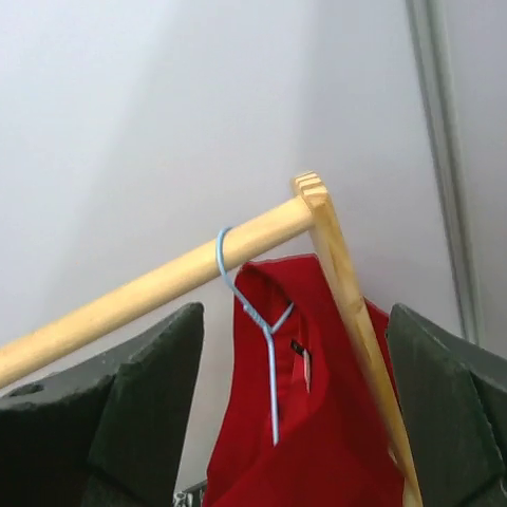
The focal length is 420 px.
What's the camera's distance to the red garment at (330, 459)?
1: 1376 mm
2: 2694 mm
3: 359 mm
4: 703 mm
=> 3
L/R offset to the red garment at (330, 459) from the tips?
1: right: 32 mm
2: left: 32 mm
=> 1
